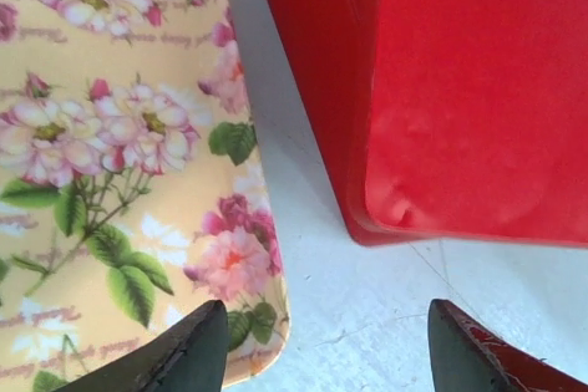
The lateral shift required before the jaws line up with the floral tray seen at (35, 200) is 10 centimeters left.
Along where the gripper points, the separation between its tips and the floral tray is 5 centimeters.
